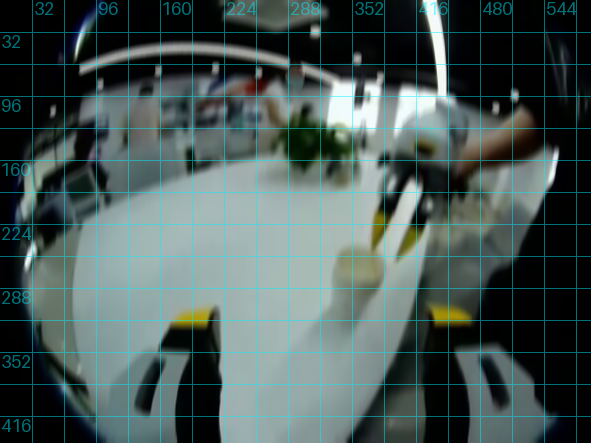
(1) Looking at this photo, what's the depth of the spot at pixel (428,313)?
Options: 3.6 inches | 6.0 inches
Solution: 3.6 inches
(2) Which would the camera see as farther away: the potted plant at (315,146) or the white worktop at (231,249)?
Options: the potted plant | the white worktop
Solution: the potted plant
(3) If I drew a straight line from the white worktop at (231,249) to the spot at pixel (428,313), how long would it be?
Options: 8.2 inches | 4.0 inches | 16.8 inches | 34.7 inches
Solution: 16.8 inches
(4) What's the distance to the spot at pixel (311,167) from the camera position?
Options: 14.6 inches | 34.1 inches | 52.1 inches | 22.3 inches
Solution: 34.1 inches
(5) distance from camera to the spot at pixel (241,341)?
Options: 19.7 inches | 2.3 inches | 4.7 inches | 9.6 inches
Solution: 9.6 inches
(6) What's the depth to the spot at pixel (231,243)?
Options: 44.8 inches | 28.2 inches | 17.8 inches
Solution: 17.8 inches
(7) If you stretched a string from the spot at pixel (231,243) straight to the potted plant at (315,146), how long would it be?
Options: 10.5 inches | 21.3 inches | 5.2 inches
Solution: 21.3 inches
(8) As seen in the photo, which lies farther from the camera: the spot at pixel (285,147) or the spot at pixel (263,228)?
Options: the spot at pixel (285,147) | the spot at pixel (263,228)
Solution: the spot at pixel (285,147)
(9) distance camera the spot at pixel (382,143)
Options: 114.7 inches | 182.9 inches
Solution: 182.9 inches
